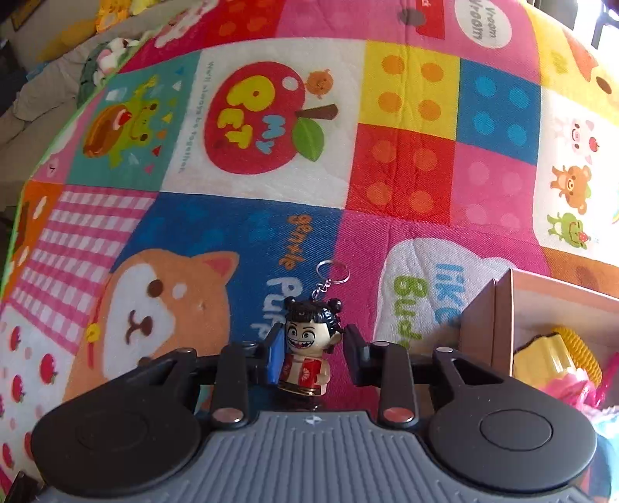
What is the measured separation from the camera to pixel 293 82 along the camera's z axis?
0.259 meters

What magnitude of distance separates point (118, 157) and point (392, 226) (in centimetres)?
34.3

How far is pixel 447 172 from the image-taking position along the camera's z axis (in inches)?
9.79

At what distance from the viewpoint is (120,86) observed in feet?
1.014

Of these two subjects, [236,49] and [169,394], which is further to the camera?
[236,49]

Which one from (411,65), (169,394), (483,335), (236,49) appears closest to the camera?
(169,394)

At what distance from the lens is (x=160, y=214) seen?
261 millimetres

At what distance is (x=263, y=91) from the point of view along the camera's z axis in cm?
26.6

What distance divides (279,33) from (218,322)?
307mm

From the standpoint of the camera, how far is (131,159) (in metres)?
0.295

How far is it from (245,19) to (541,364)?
17.40 inches

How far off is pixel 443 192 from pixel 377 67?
0.145 metres

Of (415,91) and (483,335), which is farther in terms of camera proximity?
(415,91)

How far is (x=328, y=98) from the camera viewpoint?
0.256m

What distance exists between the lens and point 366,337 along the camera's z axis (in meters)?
0.185

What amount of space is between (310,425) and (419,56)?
31.8cm

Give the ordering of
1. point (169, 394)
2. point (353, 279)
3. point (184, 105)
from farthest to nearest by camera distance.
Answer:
point (184, 105) → point (353, 279) → point (169, 394)

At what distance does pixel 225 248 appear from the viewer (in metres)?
0.231

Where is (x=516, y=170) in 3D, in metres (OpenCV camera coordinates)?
(0.210, -0.095, 0.234)

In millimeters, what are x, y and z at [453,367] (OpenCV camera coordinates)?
(42, 31, 75)

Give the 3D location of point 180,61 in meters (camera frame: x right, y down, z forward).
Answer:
(-0.175, -0.265, 0.283)

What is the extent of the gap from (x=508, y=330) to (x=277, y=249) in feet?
0.564

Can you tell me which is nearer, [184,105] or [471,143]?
[471,143]
